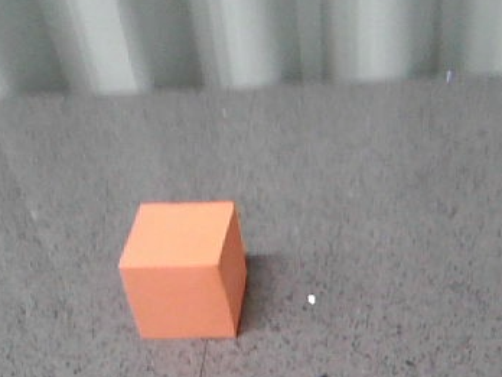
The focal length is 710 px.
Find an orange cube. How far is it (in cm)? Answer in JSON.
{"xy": [185, 270], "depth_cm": 40.5}
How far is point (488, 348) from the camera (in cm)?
42.1
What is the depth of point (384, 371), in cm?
41.3
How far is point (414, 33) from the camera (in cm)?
66.1
